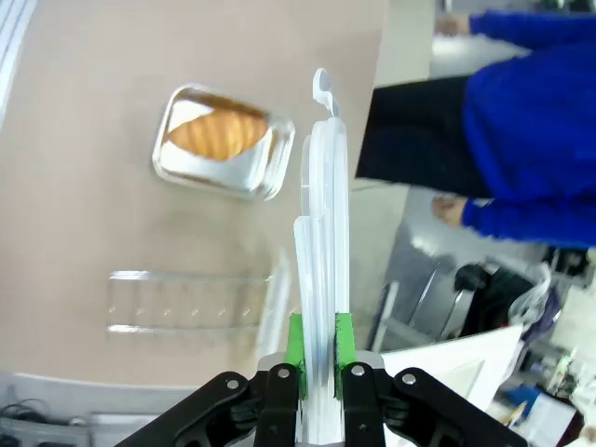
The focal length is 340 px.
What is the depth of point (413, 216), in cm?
174.5
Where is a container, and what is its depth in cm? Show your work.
Position in the image: (253, 176)
Opposite edges: (211, 190), (235, 100)
Size in the image = sqrt((235 - 211)**2 + (190 - 100)**2) = 93 px
Actual size ~ 13.7 cm
Distance from the camera = focal length * actual size / size in the image = 340 * 13.7 / 93 = 50.1 cm
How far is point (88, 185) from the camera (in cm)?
41.4
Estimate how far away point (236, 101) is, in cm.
46.6
